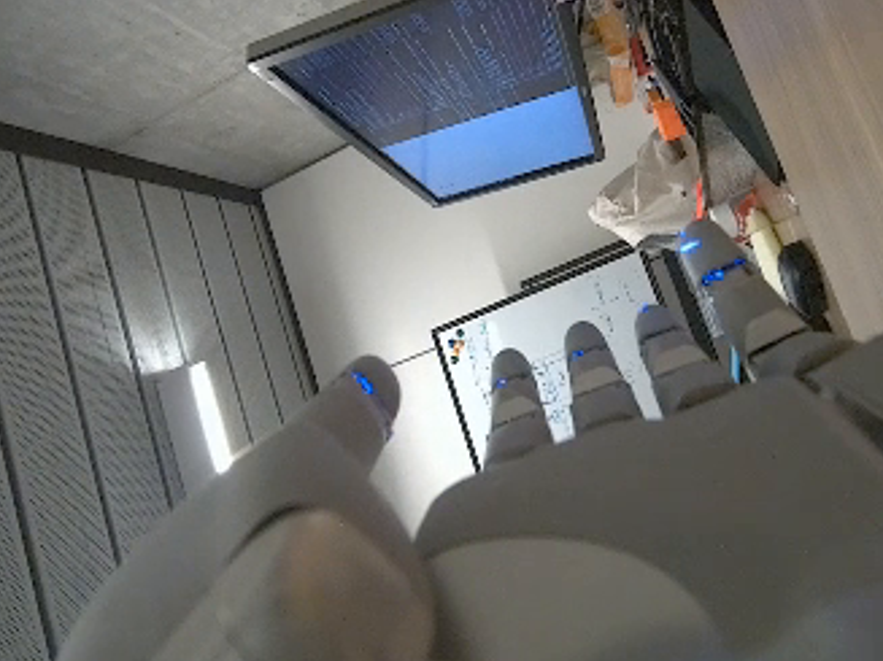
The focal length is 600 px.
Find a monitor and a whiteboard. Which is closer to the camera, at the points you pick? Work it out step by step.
Monitor: pixel (441, 71), depth ~ 78.1 cm
Whiteboard: pixel (603, 295), depth ~ 196.8 cm
Compare the depths: 78.1 < 196.8
Closer: monitor
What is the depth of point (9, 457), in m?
1.320
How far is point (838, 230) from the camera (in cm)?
40.7
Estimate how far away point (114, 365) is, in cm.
166.6
